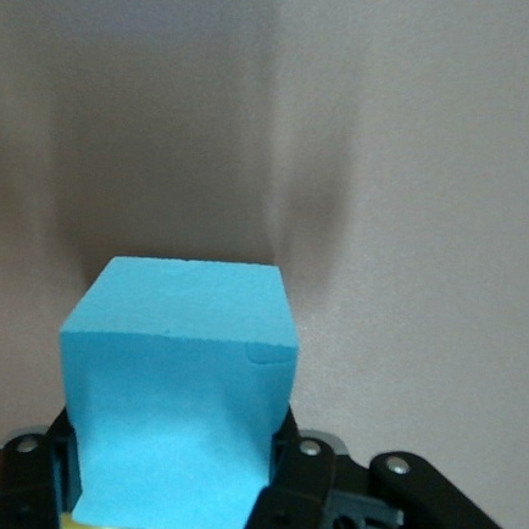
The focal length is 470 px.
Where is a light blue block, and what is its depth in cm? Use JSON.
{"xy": [179, 349], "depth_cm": 11.4}
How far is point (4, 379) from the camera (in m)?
0.196
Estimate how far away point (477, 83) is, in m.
0.153
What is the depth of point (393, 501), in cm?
10.0
